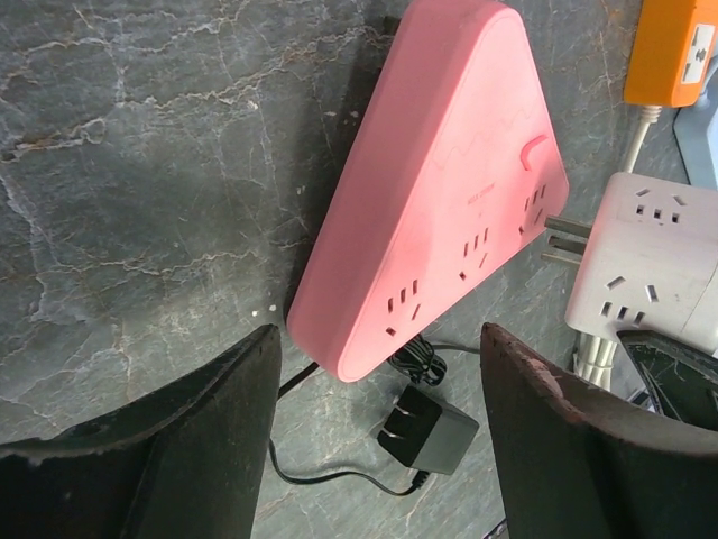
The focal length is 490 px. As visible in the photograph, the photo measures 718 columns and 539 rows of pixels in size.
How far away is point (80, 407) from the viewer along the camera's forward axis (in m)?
0.149

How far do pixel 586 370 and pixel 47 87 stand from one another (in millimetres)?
397

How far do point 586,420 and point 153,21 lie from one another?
0.444ft

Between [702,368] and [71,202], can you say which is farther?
[702,368]

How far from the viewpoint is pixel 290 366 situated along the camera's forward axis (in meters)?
0.198

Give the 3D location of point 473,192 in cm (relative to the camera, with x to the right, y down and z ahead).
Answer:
(4.2, -2.8, 17.3)

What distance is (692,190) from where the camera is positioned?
0.189 m

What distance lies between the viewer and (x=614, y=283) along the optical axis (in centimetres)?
18.4

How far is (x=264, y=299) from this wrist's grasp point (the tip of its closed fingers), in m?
0.051

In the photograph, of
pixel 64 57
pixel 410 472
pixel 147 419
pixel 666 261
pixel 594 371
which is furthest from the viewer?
pixel 594 371

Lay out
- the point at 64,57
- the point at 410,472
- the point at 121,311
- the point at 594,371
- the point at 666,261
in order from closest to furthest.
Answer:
the point at 64,57 < the point at 121,311 < the point at 666,261 < the point at 410,472 < the point at 594,371

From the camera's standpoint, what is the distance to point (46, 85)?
0.118m

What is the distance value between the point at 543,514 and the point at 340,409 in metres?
0.149

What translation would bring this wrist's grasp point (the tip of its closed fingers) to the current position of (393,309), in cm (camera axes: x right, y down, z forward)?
(0.6, -0.5, 2.5)

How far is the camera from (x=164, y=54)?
0.432 feet

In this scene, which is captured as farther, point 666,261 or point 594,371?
point 594,371

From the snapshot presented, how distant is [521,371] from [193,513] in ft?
0.221

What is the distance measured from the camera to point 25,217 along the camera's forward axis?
0.408ft

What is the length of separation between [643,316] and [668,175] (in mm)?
299

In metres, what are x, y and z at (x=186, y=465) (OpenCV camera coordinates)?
(-0.027, 0.031, 0.078)

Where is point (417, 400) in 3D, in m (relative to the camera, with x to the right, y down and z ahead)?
(0.031, 0.068, 0.249)

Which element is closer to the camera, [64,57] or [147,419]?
[147,419]

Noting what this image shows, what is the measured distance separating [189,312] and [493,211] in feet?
0.389

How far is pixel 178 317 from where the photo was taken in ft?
0.525

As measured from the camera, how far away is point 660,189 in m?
0.190

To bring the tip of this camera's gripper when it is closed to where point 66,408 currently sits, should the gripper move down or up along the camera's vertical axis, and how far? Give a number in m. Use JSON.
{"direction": "down", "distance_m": 0.022}

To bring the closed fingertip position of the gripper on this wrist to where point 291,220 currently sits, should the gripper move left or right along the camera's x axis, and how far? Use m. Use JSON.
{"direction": "left", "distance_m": 0.030}
